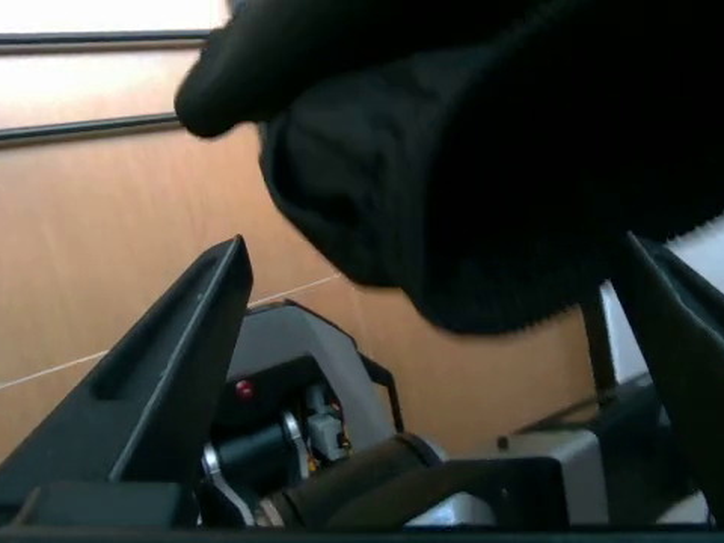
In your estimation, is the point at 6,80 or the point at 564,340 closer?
the point at 6,80

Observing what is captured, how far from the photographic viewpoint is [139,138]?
103.7 cm

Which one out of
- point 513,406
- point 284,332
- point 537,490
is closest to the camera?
point 537,490

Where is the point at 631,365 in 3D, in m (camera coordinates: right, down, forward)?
(0.904, 0.317, 1.586)

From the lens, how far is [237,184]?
112.5 cm

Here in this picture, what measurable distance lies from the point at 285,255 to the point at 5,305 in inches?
21.10

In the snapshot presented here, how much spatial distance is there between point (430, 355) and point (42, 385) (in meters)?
0.89

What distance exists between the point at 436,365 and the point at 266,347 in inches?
24.60

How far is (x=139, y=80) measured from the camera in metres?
1.04

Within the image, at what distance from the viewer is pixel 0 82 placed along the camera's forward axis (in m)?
0.94

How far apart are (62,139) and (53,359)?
0.42 meters

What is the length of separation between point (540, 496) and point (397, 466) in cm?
13.3

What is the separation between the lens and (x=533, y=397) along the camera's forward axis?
1.56 m

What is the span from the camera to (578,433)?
41.6 cm

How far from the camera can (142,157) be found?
1041mm

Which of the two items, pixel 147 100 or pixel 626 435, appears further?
pixel 147 100

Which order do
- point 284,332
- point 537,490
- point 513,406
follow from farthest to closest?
point 513,406
point 284,332
point 537,490

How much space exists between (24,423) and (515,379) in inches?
48.89

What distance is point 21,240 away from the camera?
0.96 meters

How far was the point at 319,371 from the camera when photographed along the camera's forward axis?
0.96 m

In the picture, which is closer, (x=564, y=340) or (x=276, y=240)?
(x=276, y=240)

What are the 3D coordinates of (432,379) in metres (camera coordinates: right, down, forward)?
(0.198, 0.302, 1.370)

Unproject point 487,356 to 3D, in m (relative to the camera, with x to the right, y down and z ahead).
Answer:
(0.381, 0.257, 1.465)
